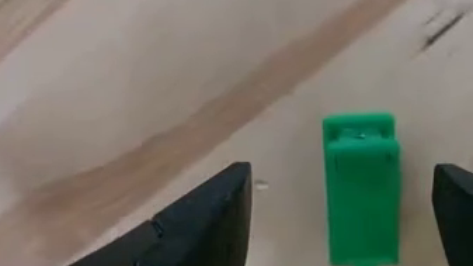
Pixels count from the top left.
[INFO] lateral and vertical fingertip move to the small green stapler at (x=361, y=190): 0.4 centimeters to the right; 0.0 centimeters up
